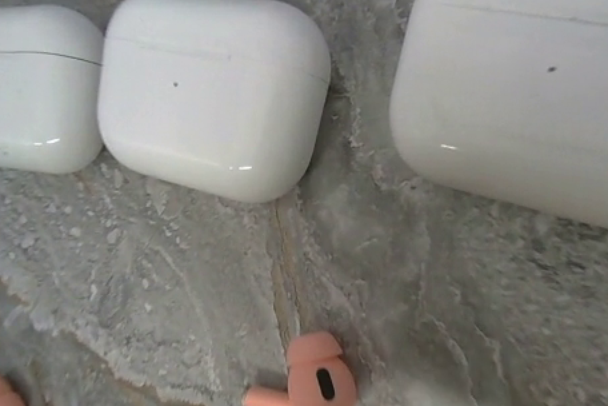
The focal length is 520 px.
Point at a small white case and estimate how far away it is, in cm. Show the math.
Position in the image: (18, 84)
Endpoints: (16, 168), (18, 6)
Size in pixels = √((18 - 16)² + (168 - 6)²) = 162 px
Real size ≈ 4.3 cm
Depth = focal length × real size / size in pixels = 520 × 4.3 / 162 = 13.8 cm
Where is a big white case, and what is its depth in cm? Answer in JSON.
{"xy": [580, 84], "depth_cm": 8.5}
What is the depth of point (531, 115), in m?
0.09
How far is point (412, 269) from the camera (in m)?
0.12
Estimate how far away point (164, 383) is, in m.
0.15
